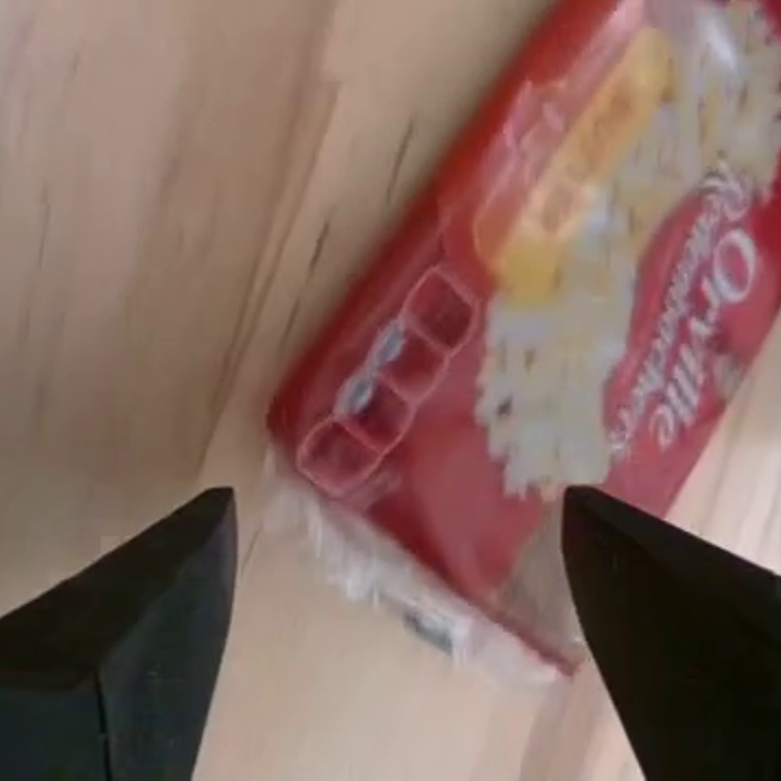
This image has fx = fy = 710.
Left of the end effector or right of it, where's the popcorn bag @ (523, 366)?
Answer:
Right
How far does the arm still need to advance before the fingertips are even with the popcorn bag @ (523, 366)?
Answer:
0.04 metres
